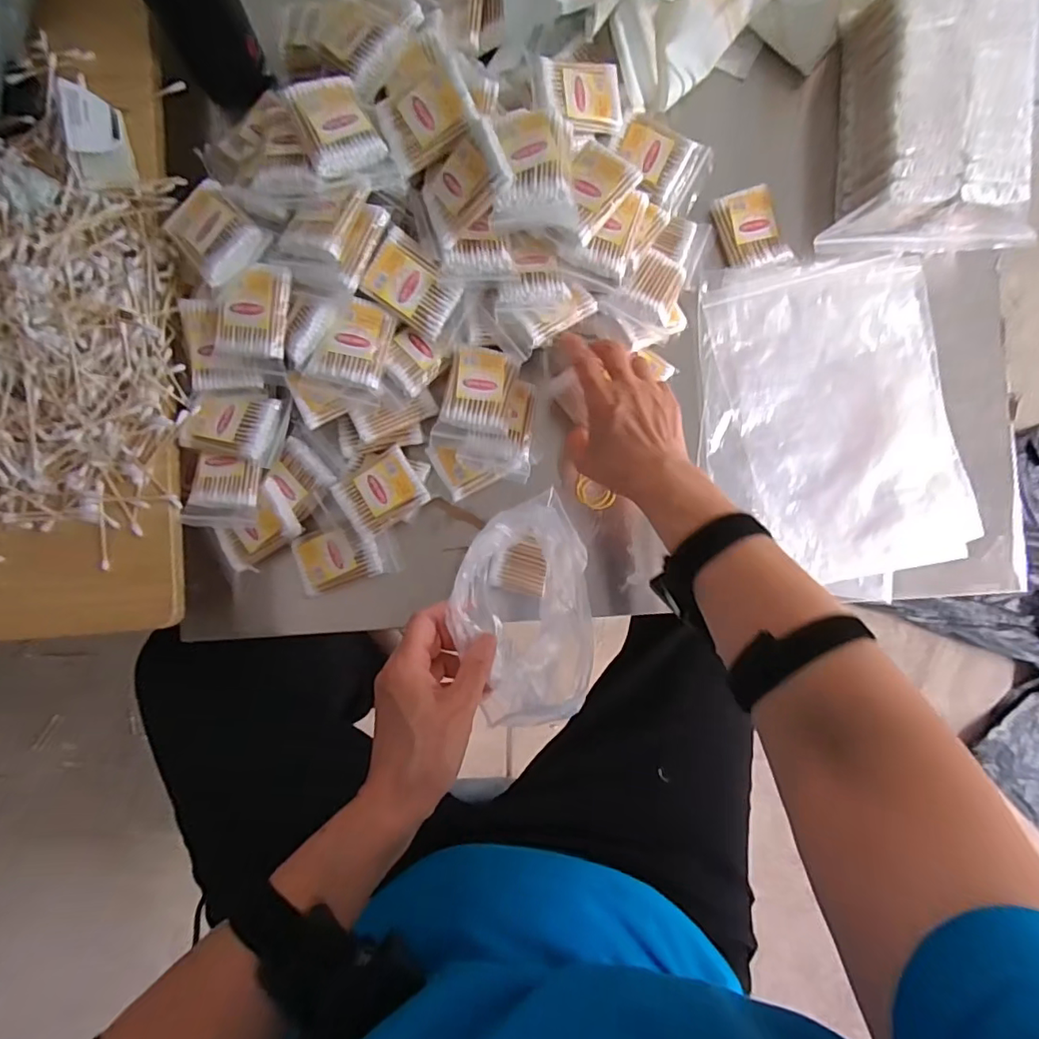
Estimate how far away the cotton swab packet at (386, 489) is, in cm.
47.5
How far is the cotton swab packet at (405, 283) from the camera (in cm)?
44.0
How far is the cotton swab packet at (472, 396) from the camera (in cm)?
45.8
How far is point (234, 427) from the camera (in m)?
0.45
